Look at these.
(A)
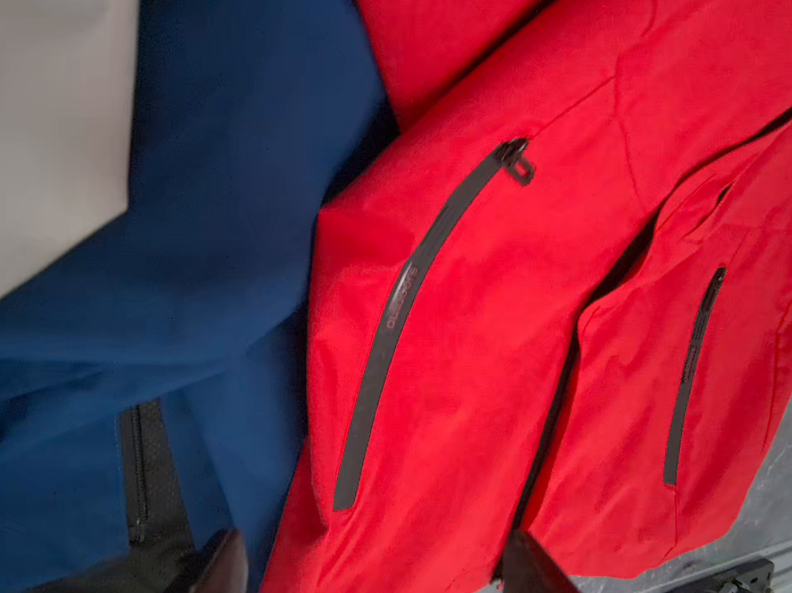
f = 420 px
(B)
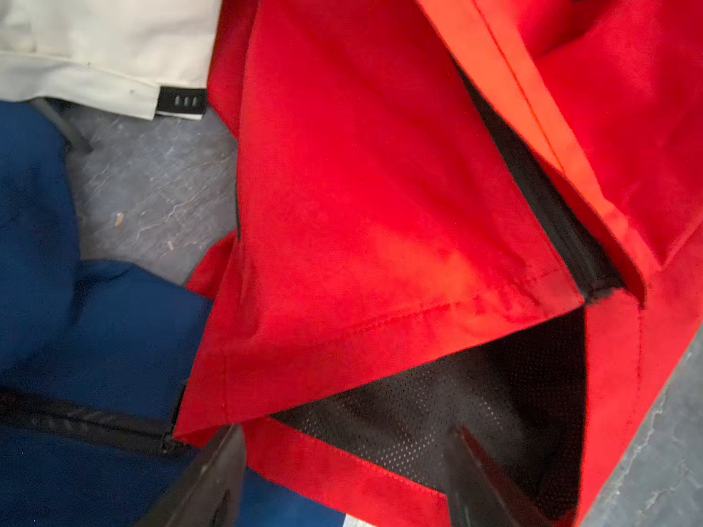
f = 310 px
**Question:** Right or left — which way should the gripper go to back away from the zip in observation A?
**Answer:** left

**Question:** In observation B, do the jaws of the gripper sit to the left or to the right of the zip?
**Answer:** right

